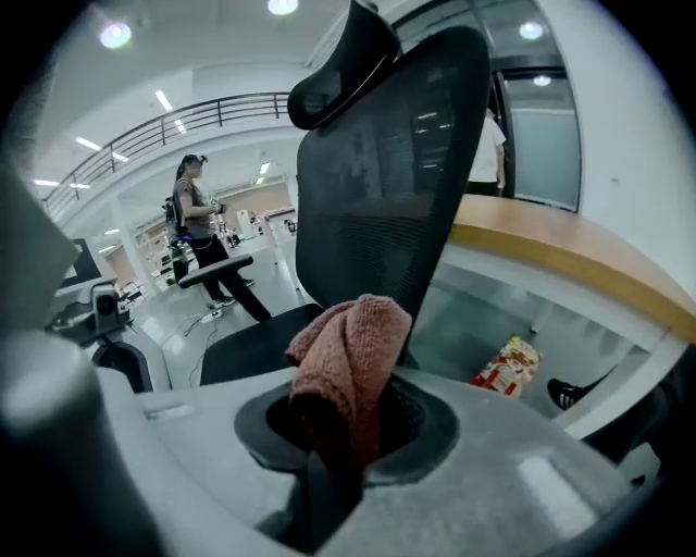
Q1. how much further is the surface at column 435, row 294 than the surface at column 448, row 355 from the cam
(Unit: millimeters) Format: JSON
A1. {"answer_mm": 449}

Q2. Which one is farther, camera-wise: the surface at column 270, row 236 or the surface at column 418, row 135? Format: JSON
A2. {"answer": "surface at column 270, row 236"}

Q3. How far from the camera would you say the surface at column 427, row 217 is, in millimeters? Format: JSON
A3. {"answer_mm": 141}

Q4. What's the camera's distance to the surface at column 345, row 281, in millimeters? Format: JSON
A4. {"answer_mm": 286}

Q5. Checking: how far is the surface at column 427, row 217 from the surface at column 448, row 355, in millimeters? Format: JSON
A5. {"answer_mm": 909}

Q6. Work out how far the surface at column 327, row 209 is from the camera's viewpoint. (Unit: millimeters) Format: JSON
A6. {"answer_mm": 303}

